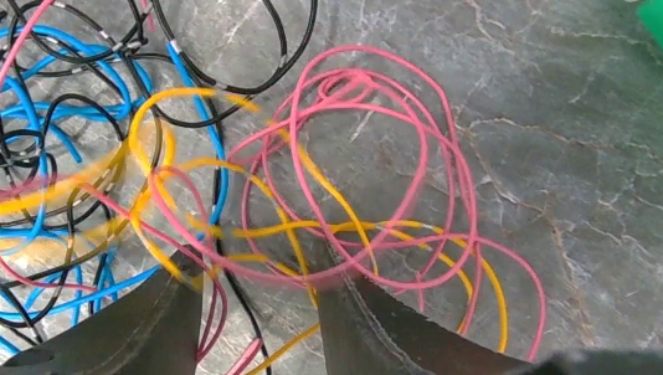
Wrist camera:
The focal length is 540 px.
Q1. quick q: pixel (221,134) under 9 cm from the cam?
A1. no

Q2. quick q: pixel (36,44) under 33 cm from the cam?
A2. yes

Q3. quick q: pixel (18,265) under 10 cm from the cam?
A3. no

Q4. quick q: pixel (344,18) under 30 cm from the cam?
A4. yes

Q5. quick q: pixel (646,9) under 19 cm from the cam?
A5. yes

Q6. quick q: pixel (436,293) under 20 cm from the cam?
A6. yes

